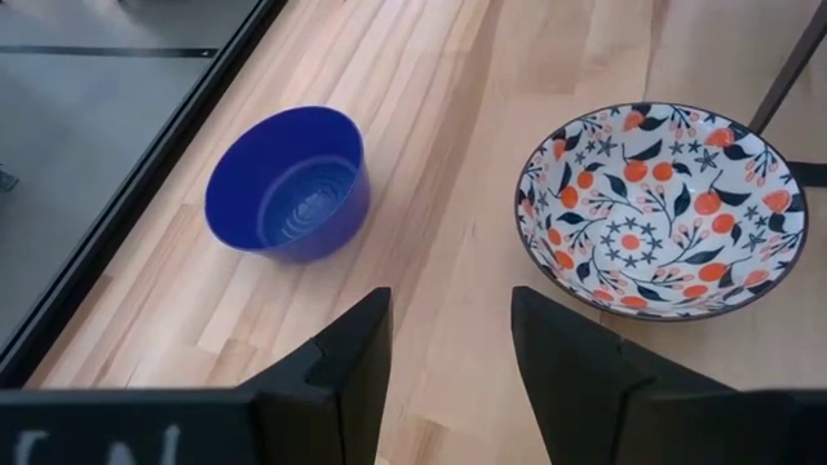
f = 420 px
Question: After going 570 mm forward, am I still short of the solid blue bowl at x=287, y=184? (yes/no)
Answer: No

Question: left or right of the jaws: the floral bowl at x=659, y=208
Answer in a sentence.
Answer: To center on the floral bowl at x=659, y=208, the arm must translate right.

Question: In image terms, is the solid blue bowl at x=287, y=184 left of the end effector? (yes/no)
Answer: Yes

Question: Ignoring left-right and up-down, how far ahead of the fingers along the gripper's pointing direction is the floral bowl at x=659, y=208? Answer in a sentence.
Answer: The floral bowl at x=659, y=208 lies ahead of the gripper tips, along the gripper axis, by 131 mm.

